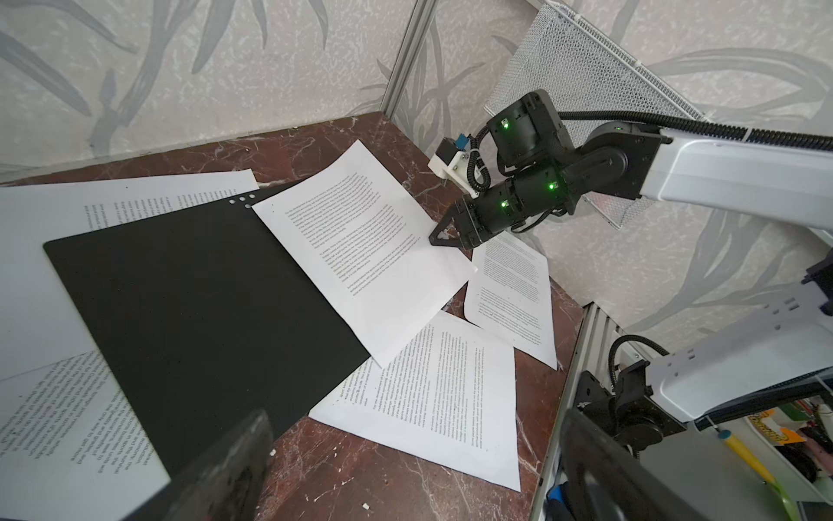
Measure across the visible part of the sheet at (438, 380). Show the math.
True size ≈ 20.8 cm
Edge pixels: (413, 454), (460, 319)
Size in pixels = sqrt((460 - 413)^2 + (454 - 319)^2) = 143 px
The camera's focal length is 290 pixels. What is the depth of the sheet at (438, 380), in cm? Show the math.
Depth = focal length * true size / size in pixels = 290 * 20.8 / 143 = 42.2 cm
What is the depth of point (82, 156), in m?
0.395
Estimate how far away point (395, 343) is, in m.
0.432
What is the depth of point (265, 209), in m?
0.456
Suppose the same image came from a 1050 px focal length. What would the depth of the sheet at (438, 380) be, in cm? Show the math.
Depth = focal length * true size / size in pixels = 1050 * 20.8 / 143 = 152.7 cm
